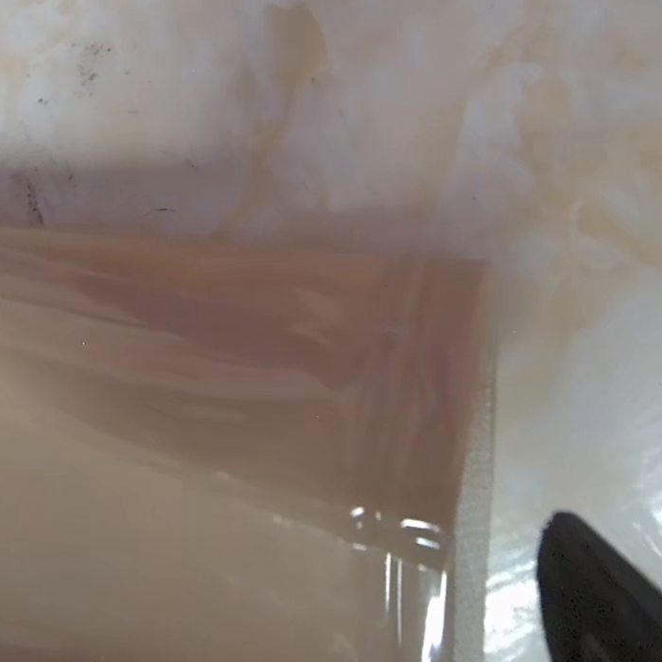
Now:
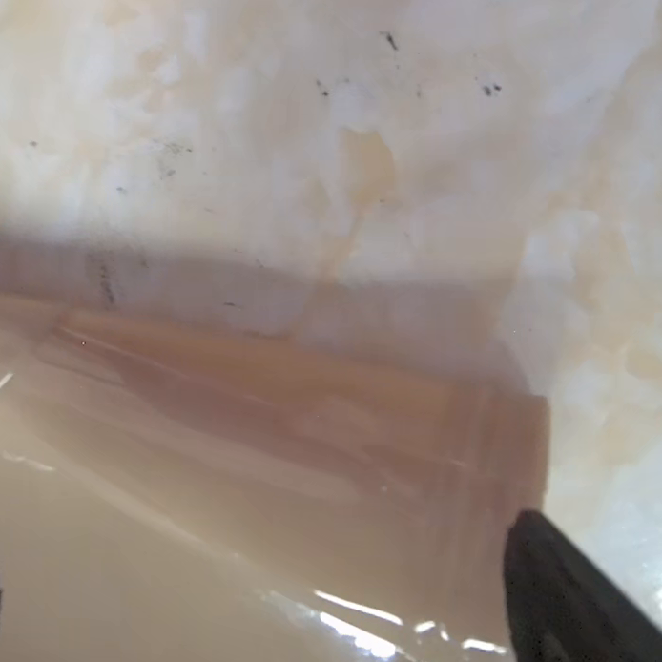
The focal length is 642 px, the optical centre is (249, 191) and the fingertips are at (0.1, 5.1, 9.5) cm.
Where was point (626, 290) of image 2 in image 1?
[574, 144]
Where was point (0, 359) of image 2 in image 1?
out of view
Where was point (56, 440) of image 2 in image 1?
out of view
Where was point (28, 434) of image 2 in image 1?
out of view
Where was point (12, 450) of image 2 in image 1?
out of view
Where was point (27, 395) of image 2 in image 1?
out of view
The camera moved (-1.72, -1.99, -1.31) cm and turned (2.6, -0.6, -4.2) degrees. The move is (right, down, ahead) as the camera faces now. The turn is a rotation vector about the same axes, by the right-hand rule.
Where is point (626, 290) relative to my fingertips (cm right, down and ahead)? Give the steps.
Same point in image 1: (574, 144)
Lens distortion: small, but non-square pixels can throw off triangulation
Depth: about 15.4 cm
Right of the camera: about 9.1 cm
Down from the camera: about 2.2 cm
From the fingertips = (right, down, depth) - fingertips = (9.1, 2.2, 15.4) - (0.1, 5.1, 9.5) = (9.0, -2.9, 5.9) cm
Would the fingertips close on that exact spot? no
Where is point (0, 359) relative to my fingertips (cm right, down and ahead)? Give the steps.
Same point in image 1: out of view, so can't triangulate
Depth: about 17.3 cm
Right of the camera: about -6.7 cm
Down from the camera: about 4.2 cm
From the fingertips = (right, down, depth) - fingertips = (-6.7, 4.2, 17.3) - (0.1, 5.1, 9.5) = (-6.8, -0.9, 7.8) cm
Would the fingertips close on that exact spot? no
